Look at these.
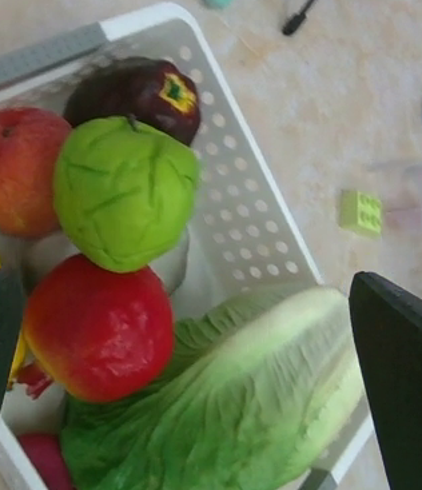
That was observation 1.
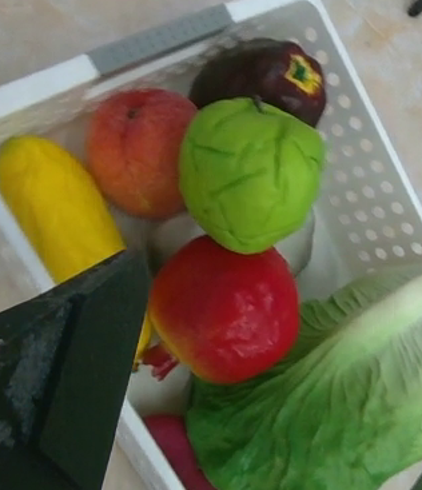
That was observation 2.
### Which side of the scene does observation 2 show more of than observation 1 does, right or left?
Left.

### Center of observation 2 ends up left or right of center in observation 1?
Left.

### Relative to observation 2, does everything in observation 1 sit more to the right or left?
Left.

